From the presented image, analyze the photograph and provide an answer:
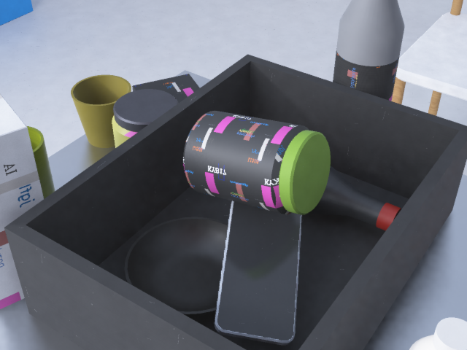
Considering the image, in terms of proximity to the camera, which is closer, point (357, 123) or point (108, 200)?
point (108, 200)

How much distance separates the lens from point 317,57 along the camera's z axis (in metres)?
2.636

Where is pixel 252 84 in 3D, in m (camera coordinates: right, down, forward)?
(0.025, -0.119, 0.858)

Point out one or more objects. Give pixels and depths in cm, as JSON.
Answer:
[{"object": "bowl", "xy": [180, 263], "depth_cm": 71.6}, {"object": "jar", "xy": [257, 162], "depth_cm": 62.1}]

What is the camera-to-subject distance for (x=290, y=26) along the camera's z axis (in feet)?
9.370

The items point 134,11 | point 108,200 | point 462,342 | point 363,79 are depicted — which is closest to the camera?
point 462,342

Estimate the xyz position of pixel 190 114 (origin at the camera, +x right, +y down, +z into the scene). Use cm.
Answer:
(-5.0, -7.1, 76.6)

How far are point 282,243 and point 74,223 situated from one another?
21.2 centimetres

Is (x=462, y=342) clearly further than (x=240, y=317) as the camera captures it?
No

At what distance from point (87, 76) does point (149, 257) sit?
1.924 m

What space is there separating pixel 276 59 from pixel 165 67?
443mm

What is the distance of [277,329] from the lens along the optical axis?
0.620 meters

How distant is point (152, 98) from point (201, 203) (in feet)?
0.469

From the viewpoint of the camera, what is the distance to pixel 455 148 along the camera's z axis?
2.273ft

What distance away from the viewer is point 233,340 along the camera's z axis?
64.1cm

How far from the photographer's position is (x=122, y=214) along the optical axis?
0.723m

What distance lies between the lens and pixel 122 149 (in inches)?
27.15

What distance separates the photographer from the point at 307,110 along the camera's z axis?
0.828 meters
